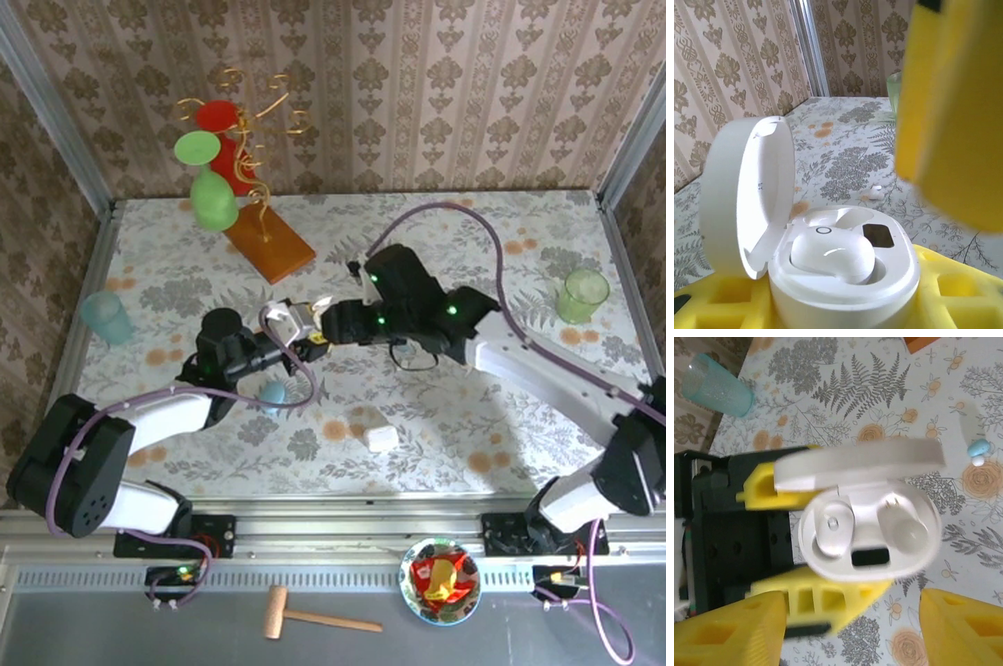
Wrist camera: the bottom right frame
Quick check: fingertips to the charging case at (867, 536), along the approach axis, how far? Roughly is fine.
Counting only the direction the gripper points, the charging case at (867, 536) is ahead of the jaw tips by 2 cm.
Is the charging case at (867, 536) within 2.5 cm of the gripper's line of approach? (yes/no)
Yes
